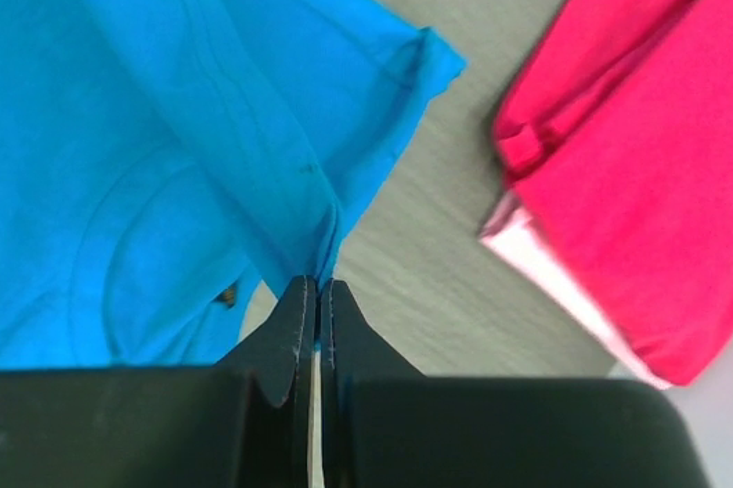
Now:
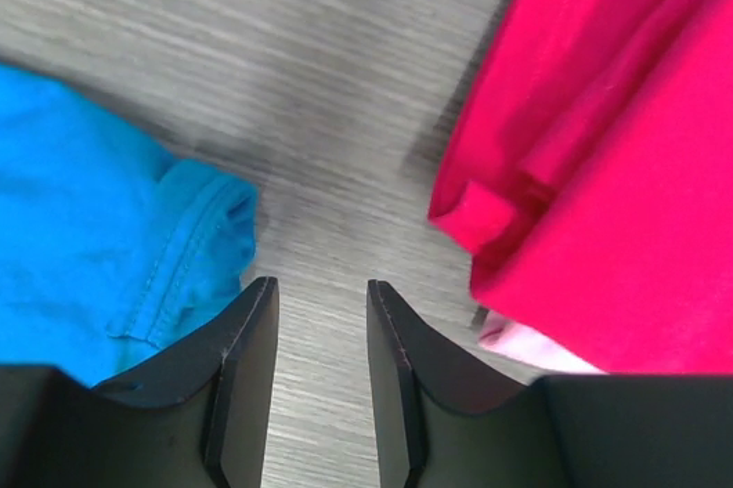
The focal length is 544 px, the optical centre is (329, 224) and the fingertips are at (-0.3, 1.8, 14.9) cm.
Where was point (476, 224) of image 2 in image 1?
[519, 149]
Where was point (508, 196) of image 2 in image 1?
[533, 141]
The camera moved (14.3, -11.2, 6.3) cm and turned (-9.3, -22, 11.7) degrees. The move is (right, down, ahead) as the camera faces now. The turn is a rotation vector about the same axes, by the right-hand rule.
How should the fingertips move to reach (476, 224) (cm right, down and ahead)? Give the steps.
Same point in image 1: (519, 149)
Lens distortion: small
With the camera's turn undone = (519, 149) rotated by (9.3, 22, -11.7) degrees = (785, -51)
Disparity in x = 785 − 476 = 309 px
Pixels from centre = 785 − 329 = 456 px
Depth = (focal length × move right − pixels from centre × move ahead) ÷ disparity = (544 × 14.3 − 456 × 6.3) ÷ 309 = (7779.2 − 2872.8) ÷ 309 = 4906.4 ÷ 309 = 15.9 cm
Right of the camera = (x − centre x) × depth ÷ focal length = (476 − 329) × 15.9 ÷ 544 = 4.3 cm
Down from the camera = (y − centre y) × depth ÷ focal length = (224 − 224) × 15.9 ÷ 544 = 0.0 cm
Offset = (right, down, depth) − fingertips = (4.3, 0.0, 15.9) − (-0.3, 1.8, 14.9) = (4.6, -1.8, 1.0) cm
Between the fingers? no
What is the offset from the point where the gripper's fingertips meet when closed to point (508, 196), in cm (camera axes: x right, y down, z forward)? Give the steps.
Same point in image 1: (533, 141)
Lens distortion: small
With the camera's turn undone = (533, 141) rotated by (9.3, 22, -11.7) degrees = (806, -69)
Disparity in x = 806 − 508 = 298 px
Pixels from centre = 806 − 329 = 477 px
Depth = (focal length × move right − pixels from centre × move ahead) ÷ disparity = (544 × 14.3 − 477 × 6.3) ÷ 298 = (7779.2 − 3005.1) ÷ 298 = 4774.1 ÷ 298 = 16.0 cm
Right of the camera = (x − centre x) × depth ÷ focal length = (508 − 329) × 16.0 ÷ 544 = 5.3 cm
Down from the camera = (y − centre y) × depth ÷ focal length = (196 − 224) × 16.0 ÷ 544 = -0.8 cm
Offset = (right, down, depth) − fingertips = (5.3, -0.8, 16.0) − (-0.3, 1.8, 14.9) = (5.6, -2.6, 1.1) cm
Between the fingers? no
